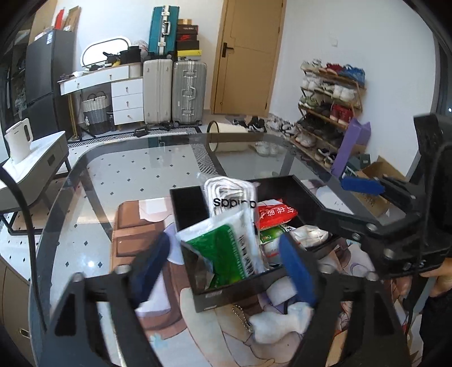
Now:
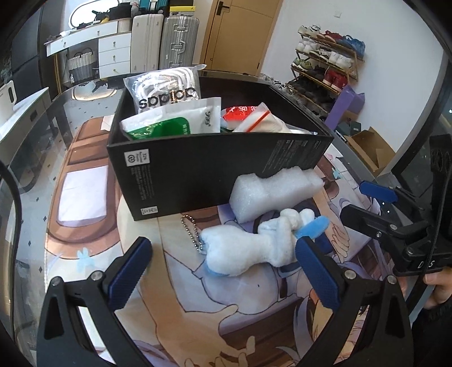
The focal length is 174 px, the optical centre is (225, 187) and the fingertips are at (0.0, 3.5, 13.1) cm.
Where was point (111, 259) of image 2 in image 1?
[183, 342]
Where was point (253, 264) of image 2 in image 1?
[285, 334]
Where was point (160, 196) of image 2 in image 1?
[219, 299]
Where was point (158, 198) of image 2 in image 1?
[217, 300]
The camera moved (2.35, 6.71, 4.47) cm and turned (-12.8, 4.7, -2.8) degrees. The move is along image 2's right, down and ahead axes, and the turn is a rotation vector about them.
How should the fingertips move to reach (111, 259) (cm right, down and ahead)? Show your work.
Same point in image 1: (183, 342)
Lens distortion: too large to triangulate
Estimated depth ≈ 9.9 cm
Right of the camera ≈ -8.3 cm
Down from the camera ≈ 5.2 cm
From the fingertips = (right, down, depth) - fingertips = (-8.3, 5.2, 9.9) - (0.0, 3.5, 13.1) = (-8.3, 1.7, -3.2) cm
Between the fingers? no
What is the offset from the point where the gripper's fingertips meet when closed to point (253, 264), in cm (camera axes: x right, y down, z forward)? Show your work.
Same point in image 1: (285, 334)
Lens distortion: too large to triangulate
Estimated depth ≈ 12.3 cm
Right of the camera ≈ 2.2 cm
Down from the camera ≈ 5.9 cm
From the fingertips = (right, down, depth) - fingertips = (2.2, 5.9, 12.3) - (0.0, 3.5, 13.1) = (2.2, 2.4, -0.8) cm
Between the fingers? no
